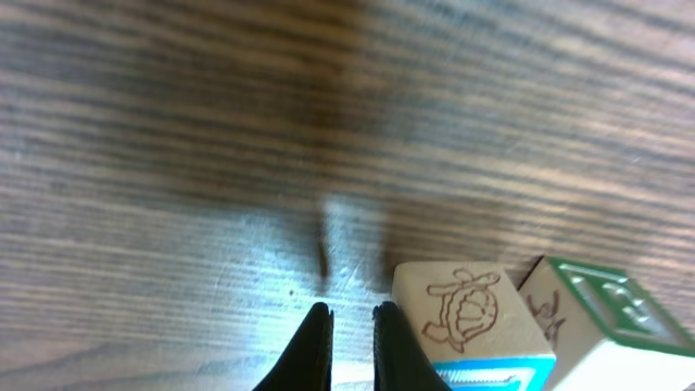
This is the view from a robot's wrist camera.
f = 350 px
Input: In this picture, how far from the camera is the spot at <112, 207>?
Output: About 3.3 inches
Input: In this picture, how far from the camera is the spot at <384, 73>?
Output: About 2.8 inches
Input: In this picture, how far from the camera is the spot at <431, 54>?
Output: About 2.7 inches
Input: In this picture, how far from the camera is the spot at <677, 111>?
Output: About 3.1 inches
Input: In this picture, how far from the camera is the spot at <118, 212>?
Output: About 3.3 inches
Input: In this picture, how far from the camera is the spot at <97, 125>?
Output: About 2.9 inches
